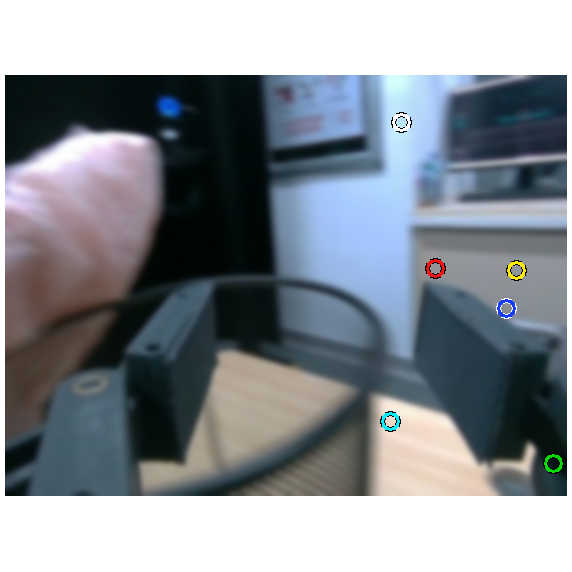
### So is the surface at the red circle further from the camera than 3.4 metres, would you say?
no

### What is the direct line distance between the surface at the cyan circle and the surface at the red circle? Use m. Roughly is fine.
They're about 1.2 metres apart.

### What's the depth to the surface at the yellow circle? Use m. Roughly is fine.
I'd estimate 1.4 metres.

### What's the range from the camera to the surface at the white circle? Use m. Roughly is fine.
Roughly 1.4 metres.

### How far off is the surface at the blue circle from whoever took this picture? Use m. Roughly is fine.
Roughly 1.4 metres.

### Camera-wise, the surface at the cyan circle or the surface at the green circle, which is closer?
It's the surface at the green circle.

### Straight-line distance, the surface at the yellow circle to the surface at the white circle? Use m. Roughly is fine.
Approximately 0.7 metres.

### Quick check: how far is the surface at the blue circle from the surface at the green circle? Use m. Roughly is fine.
Close to 1.6 metres.

